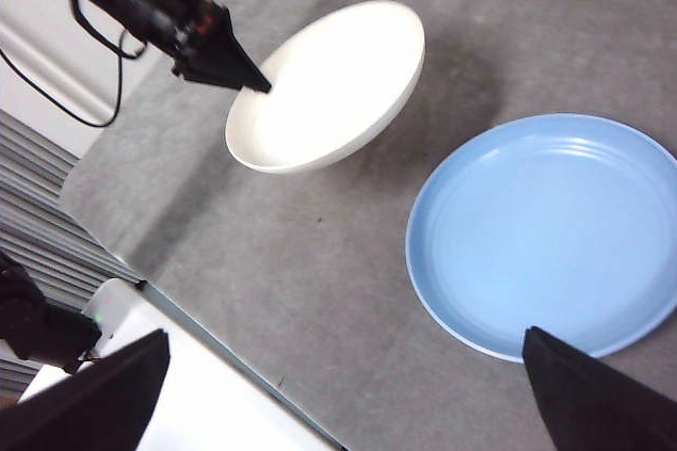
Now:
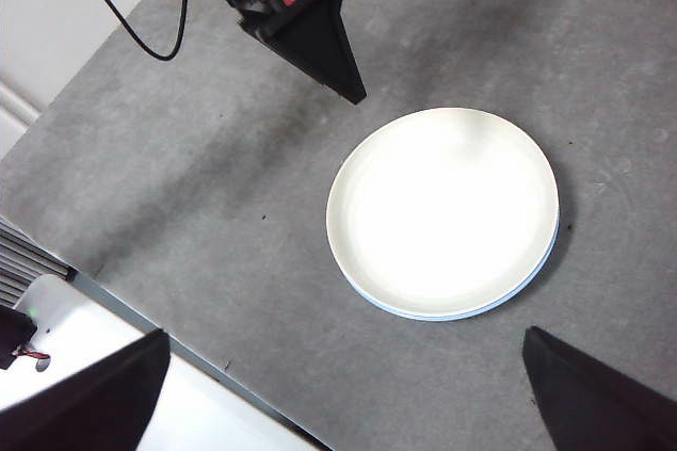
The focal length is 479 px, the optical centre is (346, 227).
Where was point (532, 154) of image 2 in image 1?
[636, 140]
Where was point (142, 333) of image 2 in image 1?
[198, 341]
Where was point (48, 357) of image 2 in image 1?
hidden
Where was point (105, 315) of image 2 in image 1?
[164, 321]
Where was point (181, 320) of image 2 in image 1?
[235, 330]
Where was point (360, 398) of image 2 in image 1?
[424, 430]
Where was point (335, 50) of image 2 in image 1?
moved
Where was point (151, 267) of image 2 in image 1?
[208, 272]
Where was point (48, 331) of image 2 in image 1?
[111, 336]
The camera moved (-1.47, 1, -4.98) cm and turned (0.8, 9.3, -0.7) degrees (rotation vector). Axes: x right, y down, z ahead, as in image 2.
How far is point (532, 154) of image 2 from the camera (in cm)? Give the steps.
In image 1: (636, 140)
Lens distortion: small
Without the rotation = (636, 140) rotated by (-0.8, -9.3, 0.7) degrees = (539, 156)
Shift in x = 539 - 532 = 7 px, too small to triangulate
Depth: about 42.3 cm
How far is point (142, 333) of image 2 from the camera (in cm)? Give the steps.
In image 1: (198, 341)
Lens distortion: small
Without the rotation = (198, 341) rotated by (-0.8, -9.3, 0.7) degrees = (105, 354)
Shift in x = 105 - 142 = -37 px
Pixels from centre = 105 - 346 = -241 px
Depth = (focal length * move right - pixels from centre * move ahead) / shift = (479 * (-1.47) - (-241) * (-4.98)) / (-37) = (-704.13 - 1200.18) / (-37) = -1904.31 / (-37) = 51.5 cm
